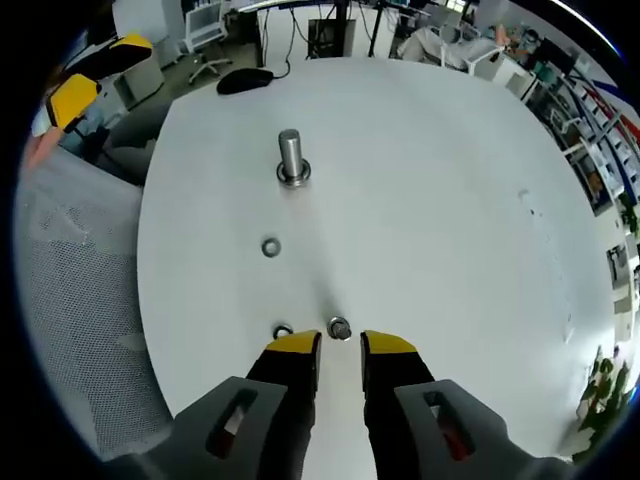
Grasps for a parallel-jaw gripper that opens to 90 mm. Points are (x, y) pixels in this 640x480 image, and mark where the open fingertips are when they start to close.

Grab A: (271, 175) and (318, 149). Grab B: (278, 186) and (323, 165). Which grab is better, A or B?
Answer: A

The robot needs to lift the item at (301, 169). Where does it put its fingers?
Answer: [[269, 165], [313, 149]]

